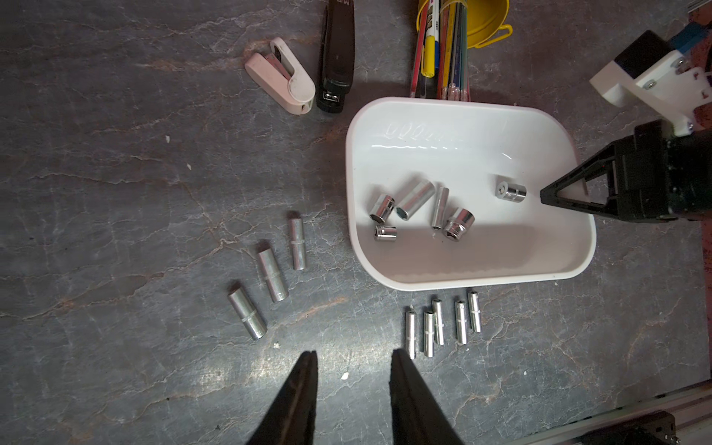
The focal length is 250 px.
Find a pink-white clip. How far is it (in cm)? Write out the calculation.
Position in the image: (293, 90)
Edge pixels: (268, 92), (302, 67)
Span in pixels = sqrt((302 - 268)^2 + (92 - 67)^2) = 42 px
Actual span ≈ 4.1 cm
Depth = focal length * actual span / span in pixels = 250 * 4.1 / 42 = 24.4 cm
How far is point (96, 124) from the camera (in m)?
0.218
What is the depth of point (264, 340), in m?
0.248
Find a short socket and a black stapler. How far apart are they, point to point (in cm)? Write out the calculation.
Short socket: pixel (384, 206), depth ≈ 27.6 cm
Black stapler: pixel (337, 38), depth ≈ 24.0 cm
Gap across the image ≈ 15.8 cm
Depth gap = 27.6 - 24.0 = 3.6 cm
Distance = sqrt(gap across the image^2 + depth gap^2) = sqrt(15.8^2 + 3.6^2) = 16.2 cm
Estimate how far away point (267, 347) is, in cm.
24.8
